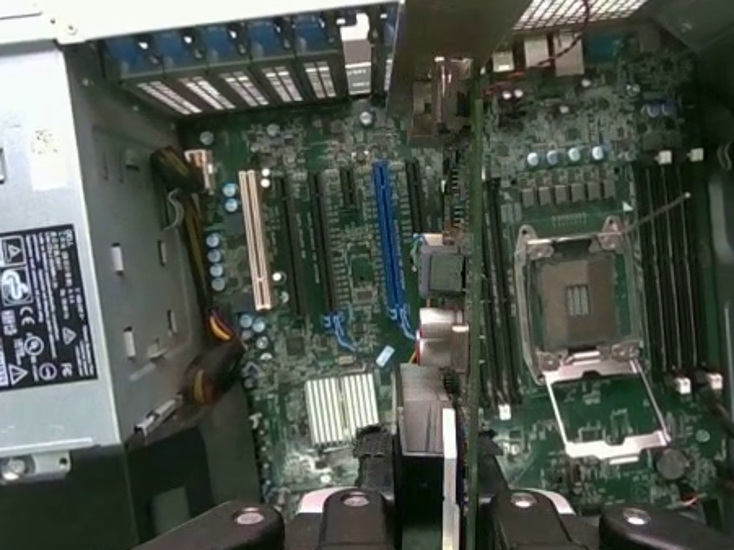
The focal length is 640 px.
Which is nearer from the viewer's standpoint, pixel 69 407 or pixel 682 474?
pixel 69 407

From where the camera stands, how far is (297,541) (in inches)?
4.24

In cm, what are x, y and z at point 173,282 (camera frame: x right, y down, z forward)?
(-10.8, 0.4, 36.3)

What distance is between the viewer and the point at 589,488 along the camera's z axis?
0.41 metres

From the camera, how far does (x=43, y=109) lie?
0.26m

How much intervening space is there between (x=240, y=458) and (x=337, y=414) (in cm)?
7.0

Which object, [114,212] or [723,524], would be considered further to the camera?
[723,524]

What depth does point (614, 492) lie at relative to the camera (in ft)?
1.36

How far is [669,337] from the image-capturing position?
405 millimetres

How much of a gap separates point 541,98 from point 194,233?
0.756ft

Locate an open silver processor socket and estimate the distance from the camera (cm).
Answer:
[578, 300], 40.5 cm

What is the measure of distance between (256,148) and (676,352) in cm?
29.7

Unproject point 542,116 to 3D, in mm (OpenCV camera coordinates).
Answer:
(111, -100, 399)

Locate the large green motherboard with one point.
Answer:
(357, 290)

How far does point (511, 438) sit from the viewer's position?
1.354 feet

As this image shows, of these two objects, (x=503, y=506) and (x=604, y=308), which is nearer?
(x=503, y=506)

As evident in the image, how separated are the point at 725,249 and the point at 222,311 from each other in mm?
319

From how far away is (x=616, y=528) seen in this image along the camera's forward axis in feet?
0.33

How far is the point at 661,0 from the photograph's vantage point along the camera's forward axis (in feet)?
1.06
